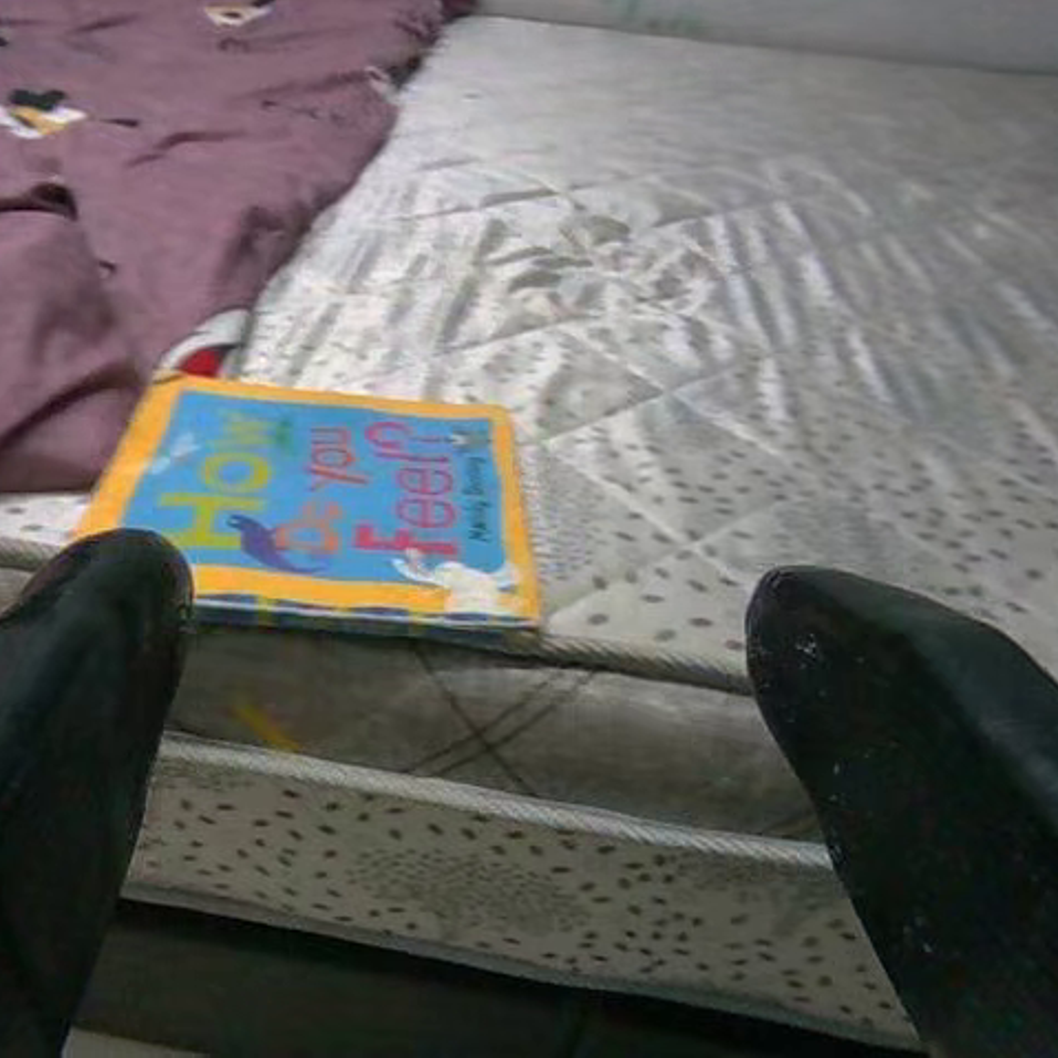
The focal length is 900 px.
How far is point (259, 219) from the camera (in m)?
0.61
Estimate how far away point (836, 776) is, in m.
0.08
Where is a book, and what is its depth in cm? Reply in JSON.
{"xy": [316, 506], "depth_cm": 40.4}
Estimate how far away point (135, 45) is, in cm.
99.4
